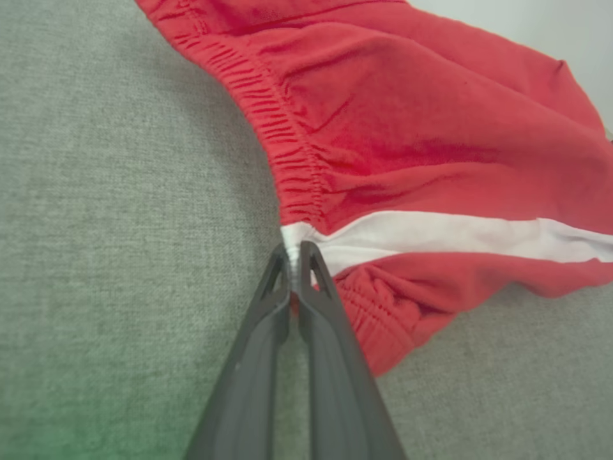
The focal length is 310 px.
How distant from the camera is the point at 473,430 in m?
0.113

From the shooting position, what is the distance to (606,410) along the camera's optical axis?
144 millimetres

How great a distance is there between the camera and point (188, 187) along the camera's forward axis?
0.376ft

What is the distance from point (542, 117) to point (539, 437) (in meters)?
0.141

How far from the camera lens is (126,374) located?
79 mm

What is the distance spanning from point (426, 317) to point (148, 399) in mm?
95

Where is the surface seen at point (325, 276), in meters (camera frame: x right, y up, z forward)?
(0.006, -0.014, 0.090)

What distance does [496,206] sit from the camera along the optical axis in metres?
0.150

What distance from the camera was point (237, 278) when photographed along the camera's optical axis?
10.4 centimetres

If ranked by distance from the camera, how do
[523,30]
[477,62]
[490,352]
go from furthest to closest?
[523,30] → [477,62] → [490,352]

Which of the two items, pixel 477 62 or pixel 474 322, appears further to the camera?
pixel 477 62

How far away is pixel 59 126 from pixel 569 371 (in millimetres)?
246

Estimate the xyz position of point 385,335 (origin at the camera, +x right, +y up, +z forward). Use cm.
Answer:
(2.6, -3.5, 10.2)

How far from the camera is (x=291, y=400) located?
9.2 cm

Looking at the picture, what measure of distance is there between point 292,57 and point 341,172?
0.048 m

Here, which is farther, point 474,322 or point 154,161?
point 474,322

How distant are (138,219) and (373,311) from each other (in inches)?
3.33

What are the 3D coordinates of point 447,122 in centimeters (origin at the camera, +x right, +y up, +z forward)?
(6.0, 4.6, 13.5)

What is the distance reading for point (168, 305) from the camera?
0.092 m

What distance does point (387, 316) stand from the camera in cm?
10.3

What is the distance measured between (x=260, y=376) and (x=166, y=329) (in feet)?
0.137

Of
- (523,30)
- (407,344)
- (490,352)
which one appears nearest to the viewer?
(407,344)

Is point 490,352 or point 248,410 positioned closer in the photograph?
point 248,410
